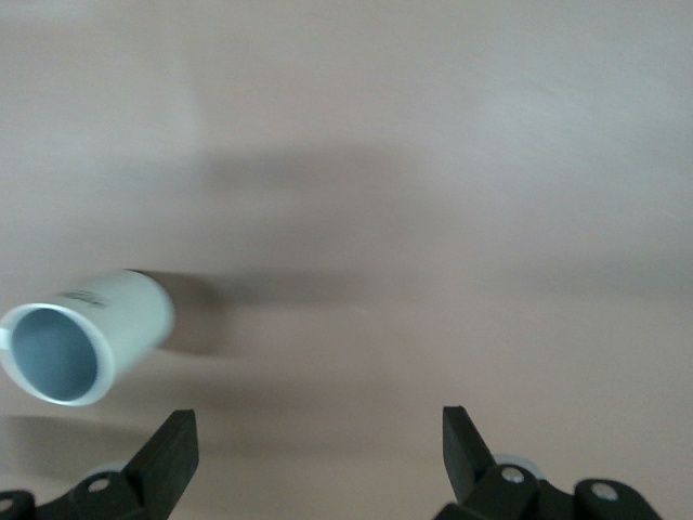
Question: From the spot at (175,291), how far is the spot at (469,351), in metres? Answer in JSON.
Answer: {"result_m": 0.268}

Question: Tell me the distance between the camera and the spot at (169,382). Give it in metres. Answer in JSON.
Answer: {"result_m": 0.411}

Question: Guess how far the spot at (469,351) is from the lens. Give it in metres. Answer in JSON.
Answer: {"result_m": 0.361}

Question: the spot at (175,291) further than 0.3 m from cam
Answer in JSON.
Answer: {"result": true}

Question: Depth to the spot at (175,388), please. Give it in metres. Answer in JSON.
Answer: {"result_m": 0.412}

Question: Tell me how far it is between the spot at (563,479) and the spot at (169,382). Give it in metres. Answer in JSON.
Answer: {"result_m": 0.384}

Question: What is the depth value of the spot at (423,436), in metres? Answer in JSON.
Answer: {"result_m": 0.389}

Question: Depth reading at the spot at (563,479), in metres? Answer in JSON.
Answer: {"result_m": 0.381}

